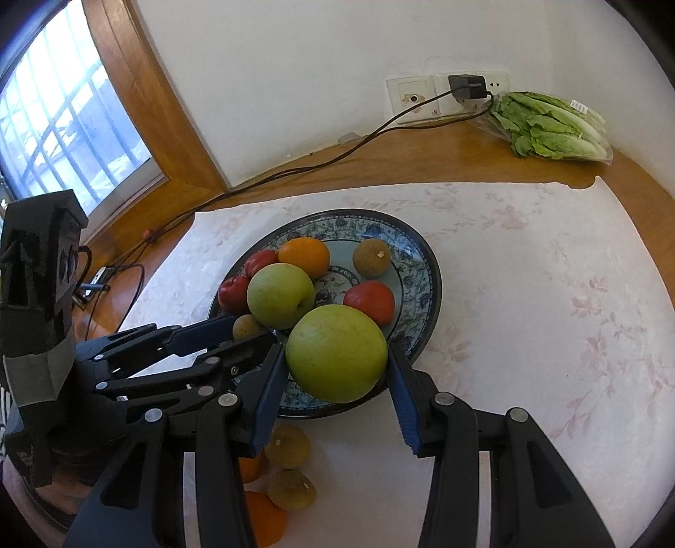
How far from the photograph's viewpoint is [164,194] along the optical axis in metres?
0.399

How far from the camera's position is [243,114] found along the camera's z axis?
1.148 ft

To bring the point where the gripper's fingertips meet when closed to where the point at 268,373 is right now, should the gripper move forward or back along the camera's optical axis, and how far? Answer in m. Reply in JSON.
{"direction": "back", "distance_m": 0.036}

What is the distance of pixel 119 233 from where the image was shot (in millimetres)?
431

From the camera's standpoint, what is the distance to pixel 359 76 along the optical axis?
1.095 feet

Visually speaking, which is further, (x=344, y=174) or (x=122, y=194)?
(x=122, y=194)

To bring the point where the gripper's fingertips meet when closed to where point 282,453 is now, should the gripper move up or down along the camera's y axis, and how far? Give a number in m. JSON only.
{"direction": "down", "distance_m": 0.051}

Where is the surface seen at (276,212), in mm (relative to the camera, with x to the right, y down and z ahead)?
(-78, -90, 315)

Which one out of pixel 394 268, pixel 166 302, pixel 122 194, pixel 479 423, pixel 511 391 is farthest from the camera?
pixel 122 194

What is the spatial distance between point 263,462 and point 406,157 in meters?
0.363

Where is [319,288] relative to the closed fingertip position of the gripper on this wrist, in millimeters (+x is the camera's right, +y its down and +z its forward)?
(-15, -32, 67)

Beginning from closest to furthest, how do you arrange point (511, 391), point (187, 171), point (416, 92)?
1. point (511, 391)
2. point (416, 92)
3. point (187, 171)

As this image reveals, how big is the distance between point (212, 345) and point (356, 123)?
1.369 ft

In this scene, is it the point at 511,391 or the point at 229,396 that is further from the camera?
the point at 511,391

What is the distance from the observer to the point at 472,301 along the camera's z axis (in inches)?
6.13

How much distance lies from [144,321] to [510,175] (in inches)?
18.63

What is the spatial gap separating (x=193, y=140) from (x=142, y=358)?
15.50 inches

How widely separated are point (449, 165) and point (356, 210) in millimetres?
160

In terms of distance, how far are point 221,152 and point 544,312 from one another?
0.498 m

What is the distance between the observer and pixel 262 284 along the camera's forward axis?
0.160 meters

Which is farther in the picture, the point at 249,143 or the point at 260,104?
the point at 249,143

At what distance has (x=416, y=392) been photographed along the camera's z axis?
0.081 metres

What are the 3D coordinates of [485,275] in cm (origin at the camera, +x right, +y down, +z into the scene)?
(10.4, -0.6, 16.4)

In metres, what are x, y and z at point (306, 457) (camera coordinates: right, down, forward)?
(-0.017, 0.092, 0.116)

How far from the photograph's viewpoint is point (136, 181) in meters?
0.450

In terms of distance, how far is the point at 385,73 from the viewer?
0.330m

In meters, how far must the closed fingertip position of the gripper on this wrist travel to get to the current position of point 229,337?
0.090
